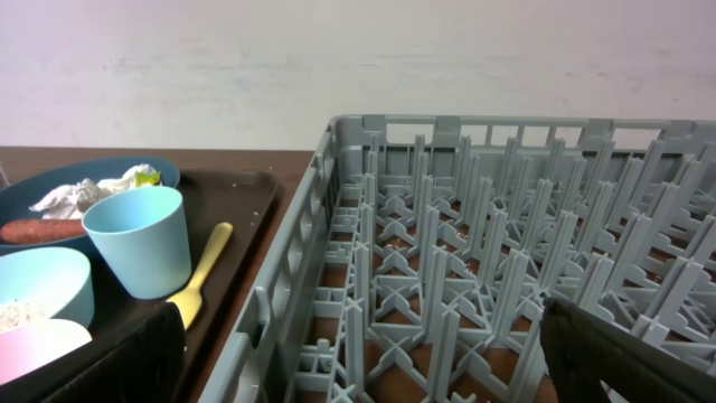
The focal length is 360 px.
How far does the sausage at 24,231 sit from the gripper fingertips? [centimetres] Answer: 43.8 centimetres
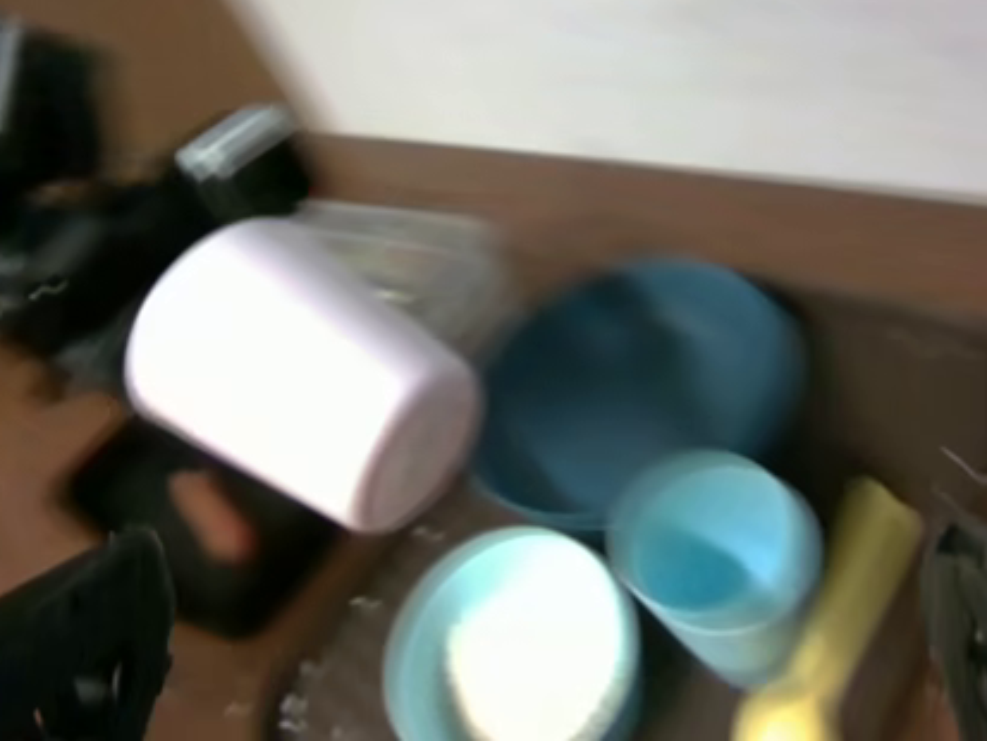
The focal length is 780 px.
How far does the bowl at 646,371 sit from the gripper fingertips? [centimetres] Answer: 42.7 centimetres
